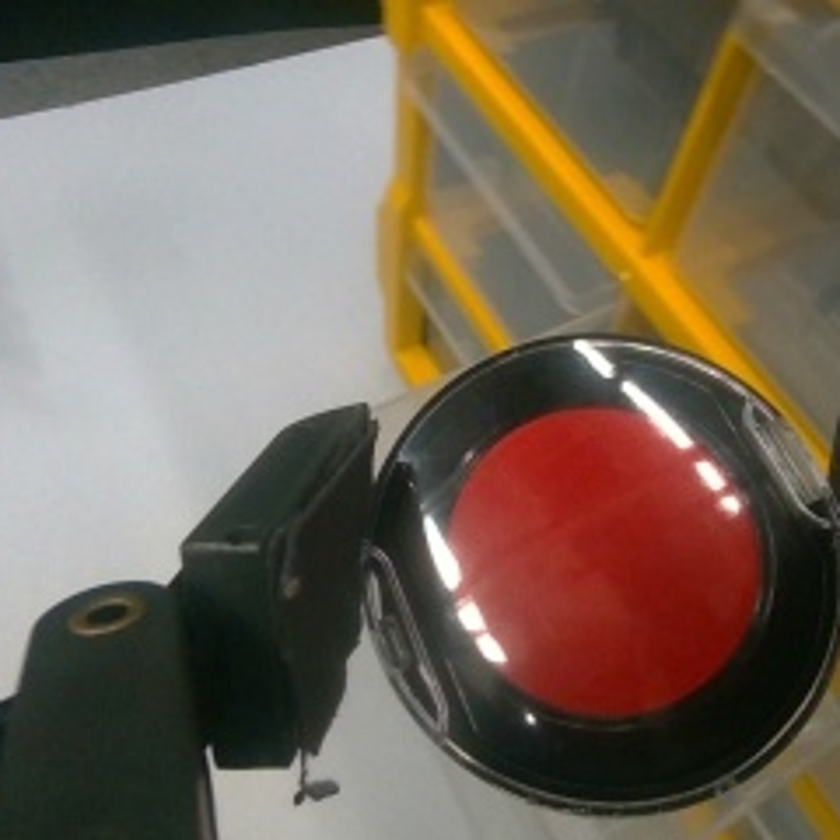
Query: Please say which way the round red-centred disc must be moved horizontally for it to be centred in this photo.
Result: left
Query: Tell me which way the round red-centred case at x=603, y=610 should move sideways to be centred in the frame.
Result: left
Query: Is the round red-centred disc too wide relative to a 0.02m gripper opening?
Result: Yes.
